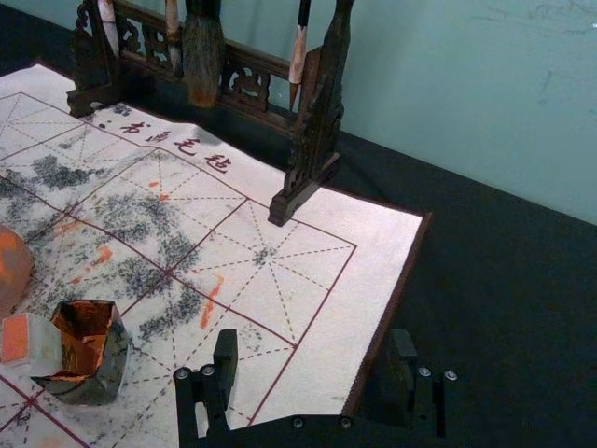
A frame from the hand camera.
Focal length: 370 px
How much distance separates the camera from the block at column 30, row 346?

0.133 meters

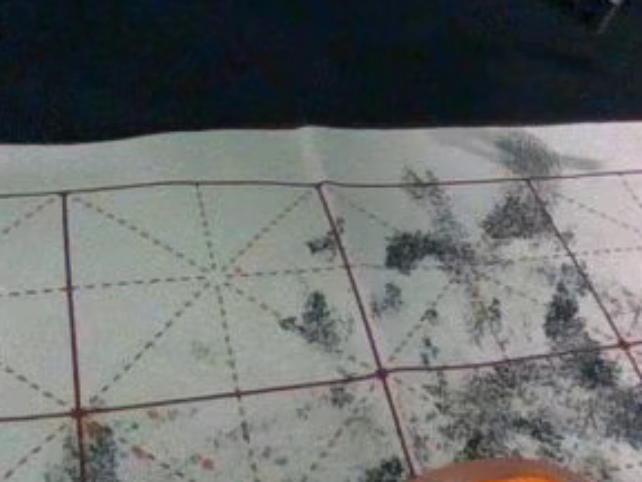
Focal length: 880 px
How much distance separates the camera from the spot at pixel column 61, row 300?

0.311 meters

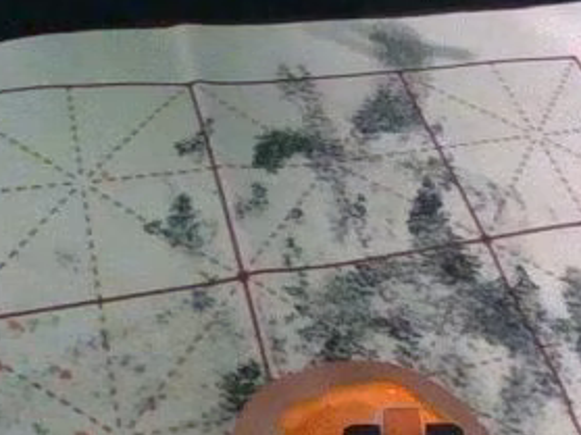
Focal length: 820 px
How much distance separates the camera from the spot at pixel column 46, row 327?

0.274 meters

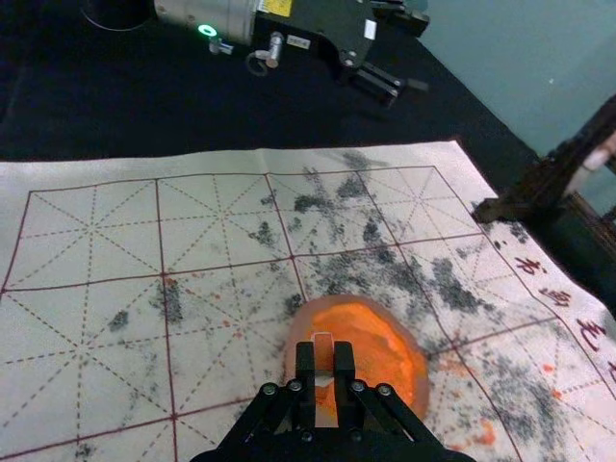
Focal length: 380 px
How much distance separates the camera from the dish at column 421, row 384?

0.235 meters

